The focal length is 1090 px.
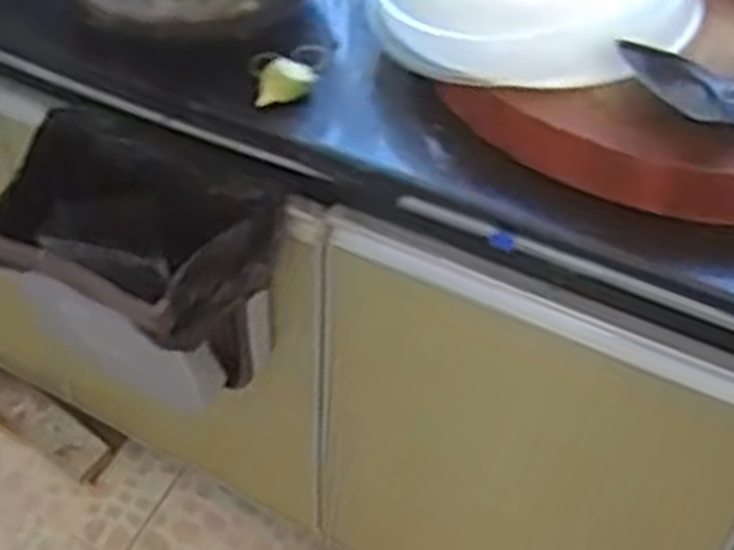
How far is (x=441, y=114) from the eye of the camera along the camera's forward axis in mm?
860

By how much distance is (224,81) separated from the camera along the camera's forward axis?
89.6 cm

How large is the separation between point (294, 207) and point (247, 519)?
67.8cm

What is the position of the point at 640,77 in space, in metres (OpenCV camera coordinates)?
(0.186, -0.140, 0.797)

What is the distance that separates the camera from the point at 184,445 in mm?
1505

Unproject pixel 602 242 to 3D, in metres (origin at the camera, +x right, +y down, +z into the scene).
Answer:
(0.165, -0.026, 0.831)

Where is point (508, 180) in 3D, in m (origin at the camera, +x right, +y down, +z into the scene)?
(0.100, -0.072, 0.836)

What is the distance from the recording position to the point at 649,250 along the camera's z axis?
2.704ft

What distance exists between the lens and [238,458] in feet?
5.014

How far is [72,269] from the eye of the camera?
906 mm

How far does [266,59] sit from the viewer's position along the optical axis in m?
0.880

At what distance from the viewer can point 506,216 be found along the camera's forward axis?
33.02 inches

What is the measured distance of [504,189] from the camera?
83.7 centimetres
